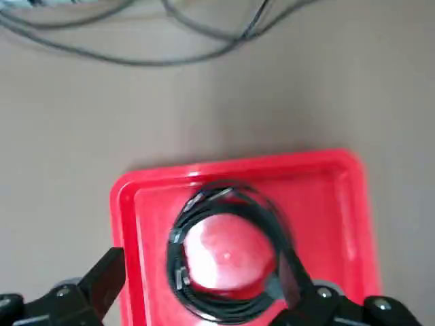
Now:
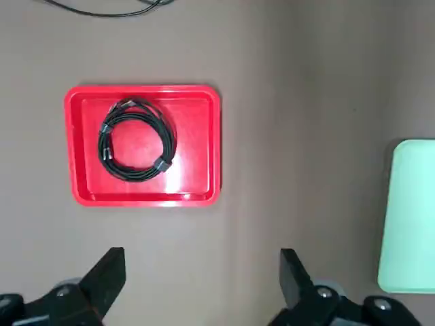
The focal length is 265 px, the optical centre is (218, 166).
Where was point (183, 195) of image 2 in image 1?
out of view
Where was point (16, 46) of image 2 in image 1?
[38, 122]
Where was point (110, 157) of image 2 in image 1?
[186, 282]
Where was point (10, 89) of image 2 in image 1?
[26, 186]
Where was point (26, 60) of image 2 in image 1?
[52, 139]
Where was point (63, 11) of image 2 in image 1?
[107, 65]
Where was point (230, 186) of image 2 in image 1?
hidden
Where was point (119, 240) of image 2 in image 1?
out of view
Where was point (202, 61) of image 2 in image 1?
[323, 113]
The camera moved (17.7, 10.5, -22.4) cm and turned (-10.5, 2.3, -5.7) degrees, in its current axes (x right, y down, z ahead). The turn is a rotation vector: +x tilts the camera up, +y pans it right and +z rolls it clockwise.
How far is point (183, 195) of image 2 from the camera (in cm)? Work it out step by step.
In image 1: out of view, so can't triangulate
Estimated depth ≈ 61.7 cm
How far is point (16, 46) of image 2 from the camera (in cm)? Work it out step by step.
In image 1: (38, 122)
Lens distortion: small
Corrected for the turn = (38, 122) rotated by (10.5, -2.3, 5.7) degrees = (19, 48)
Disparity in x = 19 - 16 = 3 px, too small to triangulate
Estimated depth ≈ 56.9 cm
